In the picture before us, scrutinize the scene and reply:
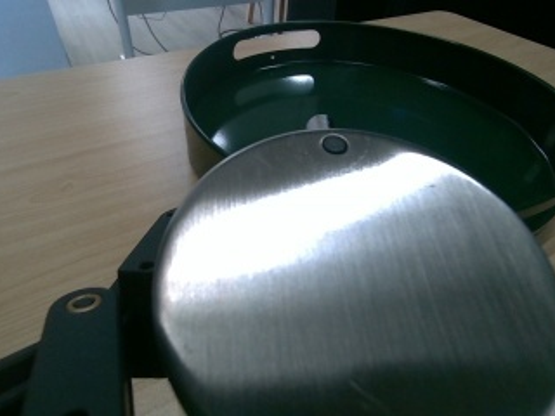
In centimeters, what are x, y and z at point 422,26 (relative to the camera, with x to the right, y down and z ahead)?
(22.0, -27.6, 57.0)

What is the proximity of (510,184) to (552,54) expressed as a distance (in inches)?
13.87

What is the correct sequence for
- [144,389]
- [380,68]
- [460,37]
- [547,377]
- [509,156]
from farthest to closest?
1. [460,37]
2. [380,68]
3. [509,156]
4. [144,389]
5. [547,377]

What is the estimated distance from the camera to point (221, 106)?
345 mm

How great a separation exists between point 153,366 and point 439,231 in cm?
6.4

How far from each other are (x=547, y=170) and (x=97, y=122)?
1.225ft

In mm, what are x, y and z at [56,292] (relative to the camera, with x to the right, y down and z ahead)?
(-117, 45, 196)

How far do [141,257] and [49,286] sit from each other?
5.80 inches

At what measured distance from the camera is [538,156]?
31.8cm

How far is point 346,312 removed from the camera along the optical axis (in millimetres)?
61

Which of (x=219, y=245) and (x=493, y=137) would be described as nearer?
(x=219, y=245)

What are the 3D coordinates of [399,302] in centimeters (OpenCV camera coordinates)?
(2.0, 1.5, 6.2)

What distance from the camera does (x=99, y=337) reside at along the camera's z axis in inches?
2.63

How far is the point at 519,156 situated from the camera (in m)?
0.321

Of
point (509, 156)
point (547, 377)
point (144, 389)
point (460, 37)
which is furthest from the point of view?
point (460, 37)

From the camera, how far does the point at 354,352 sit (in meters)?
0.057

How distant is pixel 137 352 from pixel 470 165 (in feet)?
0.987

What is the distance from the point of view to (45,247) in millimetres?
217

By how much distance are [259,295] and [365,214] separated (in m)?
0.026

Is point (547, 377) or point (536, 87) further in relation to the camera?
point (536, 87)

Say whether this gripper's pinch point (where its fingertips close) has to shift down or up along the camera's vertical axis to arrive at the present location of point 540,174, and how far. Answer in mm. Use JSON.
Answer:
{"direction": "up", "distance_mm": 34}

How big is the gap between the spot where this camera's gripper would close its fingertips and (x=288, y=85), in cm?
30.3

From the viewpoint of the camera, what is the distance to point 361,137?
0.274 feet

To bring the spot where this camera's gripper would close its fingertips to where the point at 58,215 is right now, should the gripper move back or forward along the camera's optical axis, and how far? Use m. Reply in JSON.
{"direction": "forward", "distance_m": 0.123}

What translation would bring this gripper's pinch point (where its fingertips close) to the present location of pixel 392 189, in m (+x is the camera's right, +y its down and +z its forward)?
(0.014, -0.010, -0.037)

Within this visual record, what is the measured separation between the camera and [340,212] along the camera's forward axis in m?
0.073

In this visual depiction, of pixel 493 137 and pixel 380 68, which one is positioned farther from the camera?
pixel 380 68
